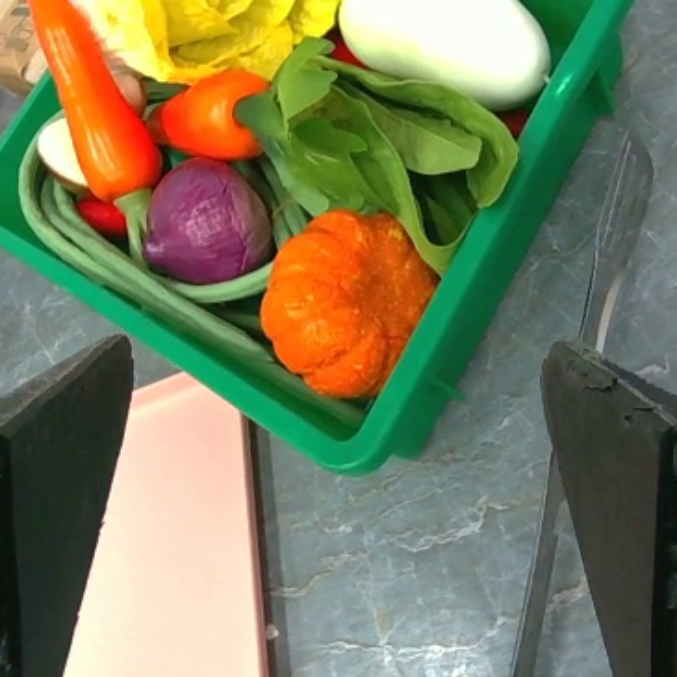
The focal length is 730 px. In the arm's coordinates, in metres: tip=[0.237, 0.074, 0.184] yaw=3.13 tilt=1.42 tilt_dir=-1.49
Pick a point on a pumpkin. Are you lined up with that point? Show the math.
Pumpkin: pixel (349, 293)
Where the gripper would land, going straight down: (555, 504)
Offset right in the picture ≈ -0.051 m
Offset up in the picture ≈ 0.072 m
Picture right, in the arm's axes = (cos(yaw), sin(yaw)) = (cos(3.13), sin(3.13)) = (-1.000, 0.012)
Picture up, in the arm's axes = (-sin(yaw), cos(yaw)) = (-0.012, -1.000)
Move = offset right × picture right + offset up × picture up = -0.051 × (-1.000, 0.012) + 0.072 × (-0.012, -1.000) = (0.050, -0.073) m
Target = tip + move = (0.237, 0.074) + (0.050, -0.073) = (0.287, 0.001) m
Length of the move = √(0.050² + (-0.073)²) = 0.088 m
Lined up (within 0.02 m)? 0.088 ≥ 0.02, so no
